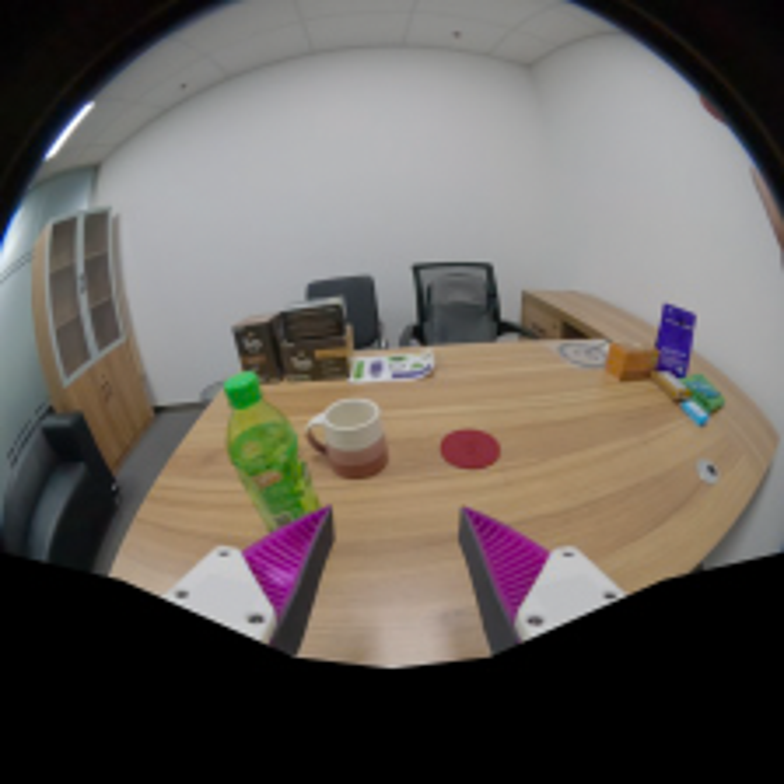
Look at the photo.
Find the true width of the round pink mug.
Answer: 3.3 inches
For the log: distance between the round pink mug at (355, 446) and the red round lid at (460, 446)?
Answer: 6.2 inches
If I'm looking through this camera, how far away is the green plastic bottle?
Answer: 8.8 inches
From the camera, how far is the round pink mug?
Answer: 14.7 inches
